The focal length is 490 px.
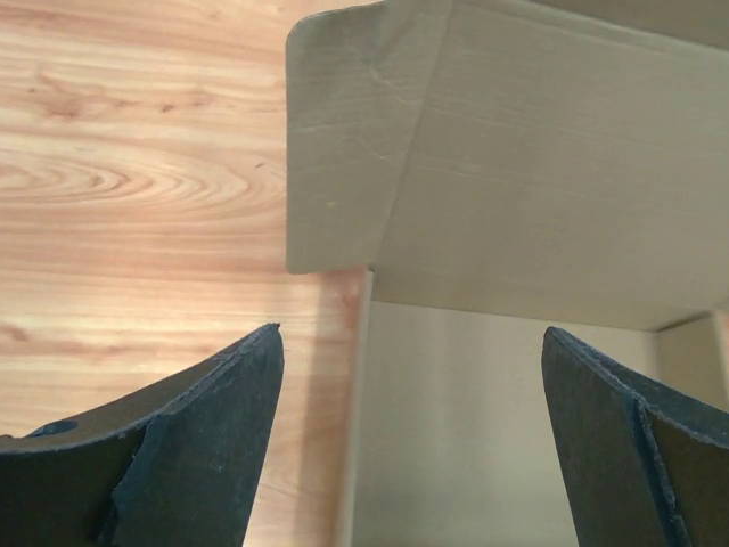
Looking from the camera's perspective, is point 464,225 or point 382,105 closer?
point 382,105

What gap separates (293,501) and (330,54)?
0.882ft

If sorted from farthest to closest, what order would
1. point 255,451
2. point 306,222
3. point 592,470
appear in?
point 306,222 > point 255,451 > point 592,470

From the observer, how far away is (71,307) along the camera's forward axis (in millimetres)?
340

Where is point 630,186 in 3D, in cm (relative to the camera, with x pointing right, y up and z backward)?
(13.1, 4.3, -23.1)

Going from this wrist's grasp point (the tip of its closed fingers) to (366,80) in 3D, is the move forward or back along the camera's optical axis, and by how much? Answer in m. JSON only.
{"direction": "forward", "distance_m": 0.034}

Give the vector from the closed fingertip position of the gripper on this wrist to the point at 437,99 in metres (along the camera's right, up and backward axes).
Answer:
(0.015, 0.089, -0.049)

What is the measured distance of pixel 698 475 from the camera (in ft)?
0.206

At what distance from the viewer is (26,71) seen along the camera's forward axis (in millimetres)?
391

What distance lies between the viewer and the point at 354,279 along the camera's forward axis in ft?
1.227

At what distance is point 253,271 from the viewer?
1.197 ft

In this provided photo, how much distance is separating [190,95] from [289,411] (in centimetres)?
25.8

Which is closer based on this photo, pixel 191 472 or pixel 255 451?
pixel 191 472

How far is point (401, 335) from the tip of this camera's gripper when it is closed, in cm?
21.7

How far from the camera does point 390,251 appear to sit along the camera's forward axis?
0.303 m

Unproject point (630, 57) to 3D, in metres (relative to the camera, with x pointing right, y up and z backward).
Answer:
(0.099, 0.081, -0.174)

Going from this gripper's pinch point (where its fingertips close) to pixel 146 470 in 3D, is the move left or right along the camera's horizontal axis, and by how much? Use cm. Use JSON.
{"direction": "left", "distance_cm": 4.7}

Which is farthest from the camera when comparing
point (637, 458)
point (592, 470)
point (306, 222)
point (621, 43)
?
point (306, 222)

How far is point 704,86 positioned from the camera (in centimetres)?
18.1

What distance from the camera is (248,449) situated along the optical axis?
0.121 meters

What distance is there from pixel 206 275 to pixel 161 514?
0.292 metres

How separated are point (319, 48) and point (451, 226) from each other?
13.4 centimetres

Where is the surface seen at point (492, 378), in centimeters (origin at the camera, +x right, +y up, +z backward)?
(9.7, -7.9, -36.2)

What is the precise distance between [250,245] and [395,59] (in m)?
0.223

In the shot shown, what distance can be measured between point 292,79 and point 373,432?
0.244 meters

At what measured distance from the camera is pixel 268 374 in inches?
5.31

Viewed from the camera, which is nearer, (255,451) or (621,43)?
(255,451)
